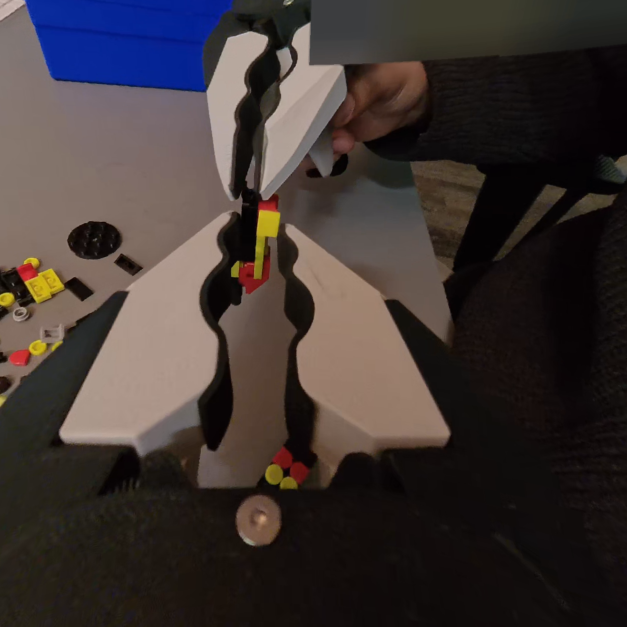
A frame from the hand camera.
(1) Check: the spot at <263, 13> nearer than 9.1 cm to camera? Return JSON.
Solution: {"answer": false}
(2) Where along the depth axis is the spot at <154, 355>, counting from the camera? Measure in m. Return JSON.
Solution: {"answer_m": 0.077}
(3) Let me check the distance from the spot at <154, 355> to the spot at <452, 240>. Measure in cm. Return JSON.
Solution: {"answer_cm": 159.2}
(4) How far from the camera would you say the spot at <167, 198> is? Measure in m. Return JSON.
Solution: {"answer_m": 0.272}
